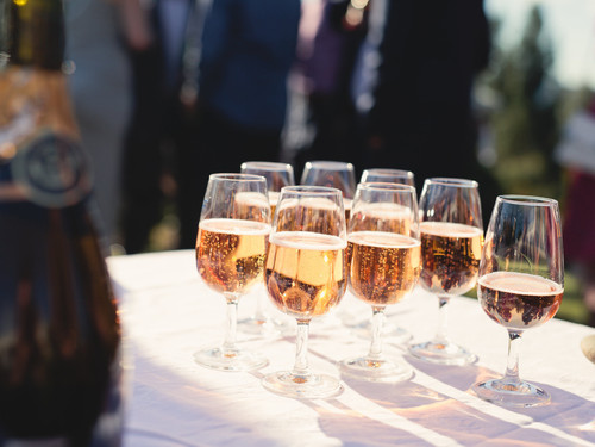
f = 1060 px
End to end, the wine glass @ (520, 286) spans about 0.161m.
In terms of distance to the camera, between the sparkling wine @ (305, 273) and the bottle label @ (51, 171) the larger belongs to the sparkling wine.
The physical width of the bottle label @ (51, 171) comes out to 0.042m.
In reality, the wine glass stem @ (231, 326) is 0.009m wide.
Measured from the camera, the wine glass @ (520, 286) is 0.808m away.
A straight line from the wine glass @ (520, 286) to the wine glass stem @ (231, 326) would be 0.230m long.
